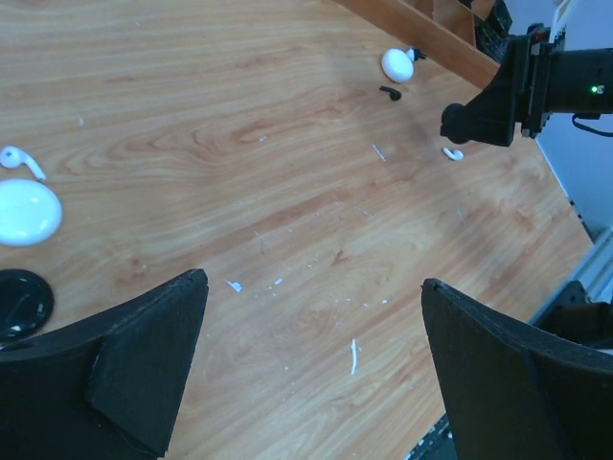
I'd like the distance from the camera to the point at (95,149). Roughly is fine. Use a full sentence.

The photo places the point at (95,149) at a depth of 31 cm.

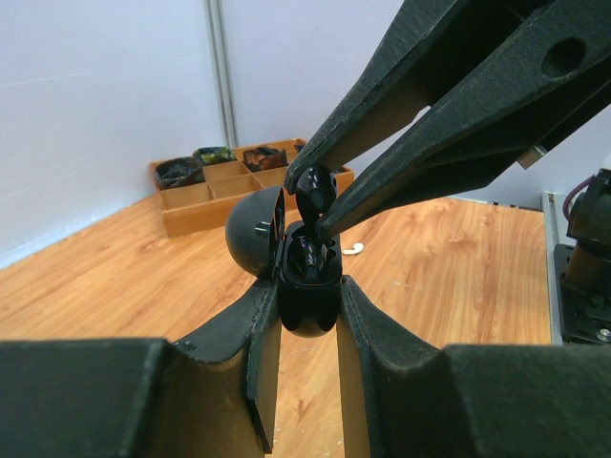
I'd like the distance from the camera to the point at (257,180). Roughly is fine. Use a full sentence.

The photo places the point at (257,180) at a depth of 68 cm.

